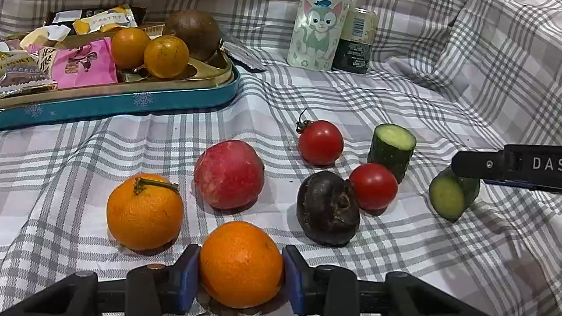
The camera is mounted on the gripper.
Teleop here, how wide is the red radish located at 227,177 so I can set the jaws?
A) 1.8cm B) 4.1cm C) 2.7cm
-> B
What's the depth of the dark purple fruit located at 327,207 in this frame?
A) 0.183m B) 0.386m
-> A
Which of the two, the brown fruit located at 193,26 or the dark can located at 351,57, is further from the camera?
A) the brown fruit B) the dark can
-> B
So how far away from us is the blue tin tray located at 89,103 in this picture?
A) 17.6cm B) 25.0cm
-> B
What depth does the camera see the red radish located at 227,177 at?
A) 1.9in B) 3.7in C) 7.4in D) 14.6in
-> C
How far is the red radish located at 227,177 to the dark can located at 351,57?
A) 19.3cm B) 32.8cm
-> B
